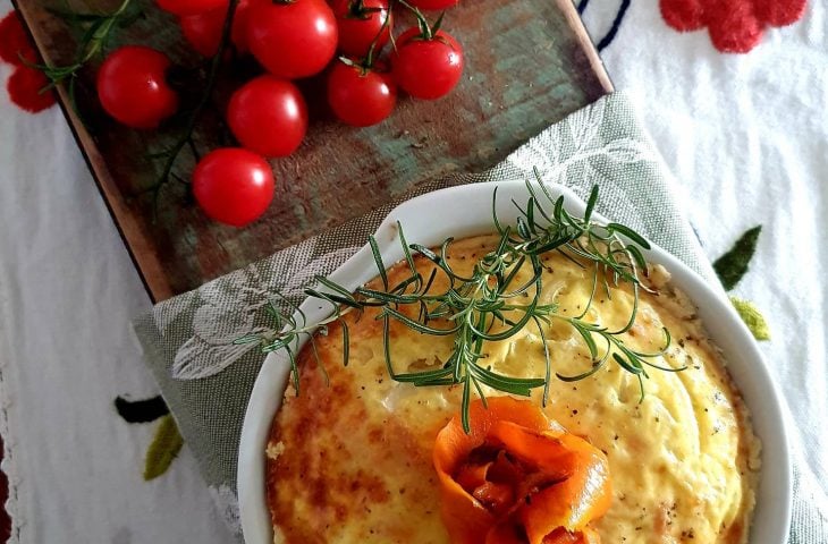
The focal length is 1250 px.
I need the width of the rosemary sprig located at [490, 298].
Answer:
Something like 6.0 centimeters.
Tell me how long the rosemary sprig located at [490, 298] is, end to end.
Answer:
It comes to about 12.3 centimeters.
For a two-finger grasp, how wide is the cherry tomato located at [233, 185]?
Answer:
Around 2.7 centimeters, I'd say.
